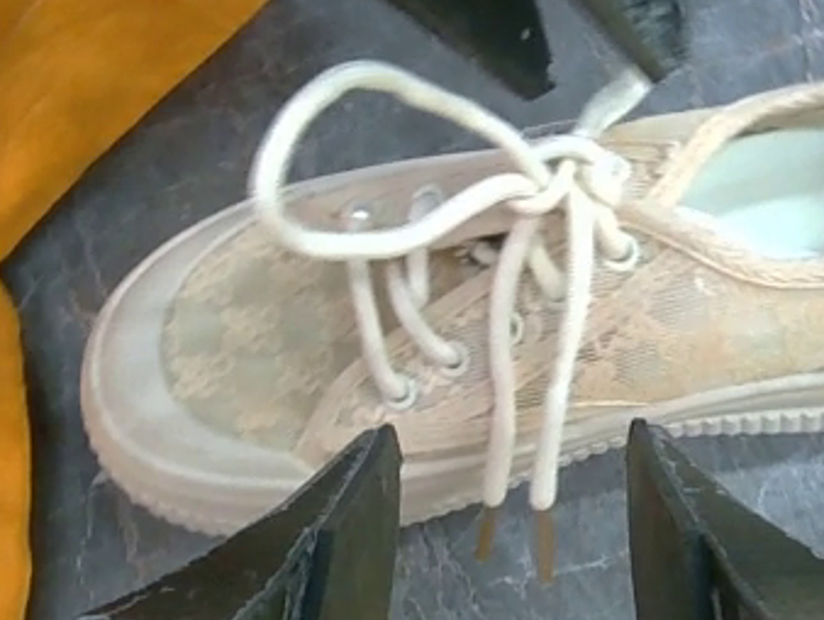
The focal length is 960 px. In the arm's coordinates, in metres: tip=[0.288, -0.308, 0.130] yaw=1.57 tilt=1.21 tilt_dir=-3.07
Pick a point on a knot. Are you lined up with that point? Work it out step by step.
Knot: at (559, 181)
Spot straight below the gripper: (606, 537)
Error right in the image: about 0.003 m
Error up in the image: about 0.063 m
Image right, in the arm's axes = (cos(yaw), sin(yaw)) = (cos(1.57), sin(1.57)) = (0.001, 1.000)
Image up, in the arm's axes = (-sin(yaw), cos(yaw)) = (-1.000, 0.001)
Move = error right * image right + error up * image up = 0.003 * (0.001, 1.000) + 0.063 * (-1.000, 0.001) = (-0.063, 0.003) m
New position = tip + move = (0.288, -0.308) + (-0.063, 0.003) = (0.225, -0.305) m
Distance to move = sqrt((-0.063)^2 + 0.003^2) = 0.063 m
Lined up (within 0.02 m)? 0.063 >= 0.02, so no
